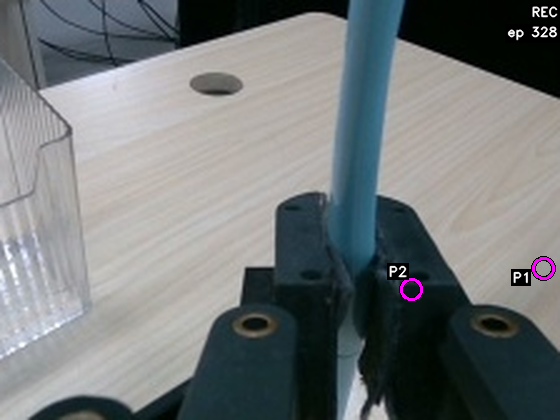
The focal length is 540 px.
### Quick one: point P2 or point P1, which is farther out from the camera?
point P1

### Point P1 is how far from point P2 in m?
0.302

